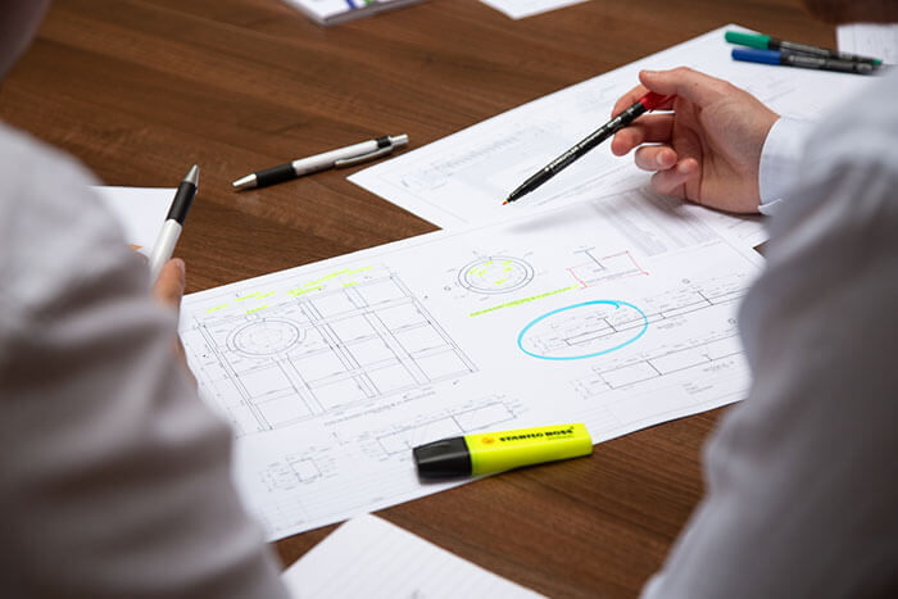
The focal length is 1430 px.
1. Give an estimate of the distance between the silver and black pen at [322, 162] and the blue marker at [801, 60]. Reply in plain English.
The blue marker at [801, 60] lies at a distance from the silver and black pen at [322, 162] of about 42.1 centimetres.
2. How far off is the blue marker at [801, 60] from whoever took this picture? Reply in plain English.
From where the picture was taken, the blue marker at [801, 60] is about 119.3 centimetres away.
3. Is it the silver and black pen at [322, 162] or the yellow highlighter at [500, 450] that's farther from the camera? Reply in plain English.
Of the silver and black pen at [322, 162] and the yellow highlighter at [500, 450], the one farther from the camera is the silver and black pen.
4. I wonder if point [305, 53] is further away from the camera than point [571, 504].
Yep
5. What's the range from the camera to point [613, 371]? Reply in plain English.
Point [613, 371] lies at roughly 87.1 centimetres from the camera.
6. Find out if point [522, 221] is farther than 220 centimetres from the camera
Nope
7. need distance the yellow highlighter at [500, 450] to point [571, 504]
Reply in plain English.
The direct distance between the yellow highlighter at [500, 450] and point [571, 504] works out to 5.0 centimetres.
